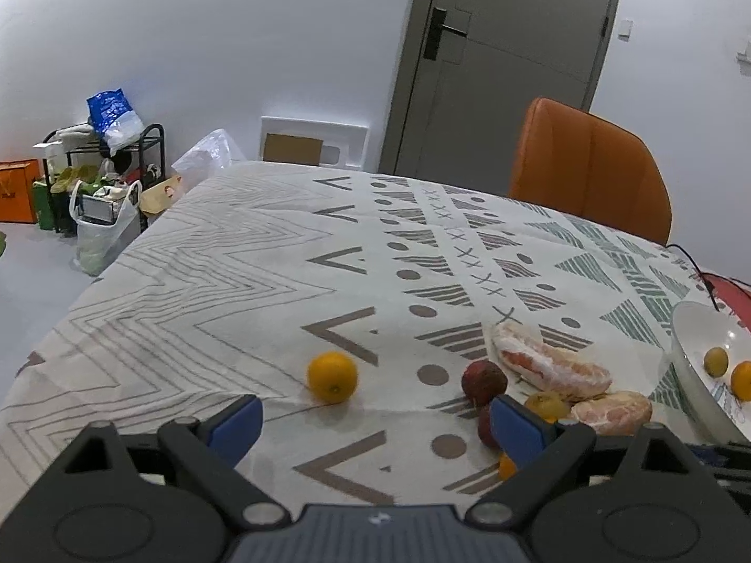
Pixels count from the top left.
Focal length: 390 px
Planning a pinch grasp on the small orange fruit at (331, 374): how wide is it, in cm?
2.5 cm
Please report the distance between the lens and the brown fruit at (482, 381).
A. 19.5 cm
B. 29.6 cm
A.
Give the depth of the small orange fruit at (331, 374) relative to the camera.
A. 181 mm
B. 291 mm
A.
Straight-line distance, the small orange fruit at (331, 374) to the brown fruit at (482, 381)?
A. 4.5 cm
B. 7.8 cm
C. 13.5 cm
B.
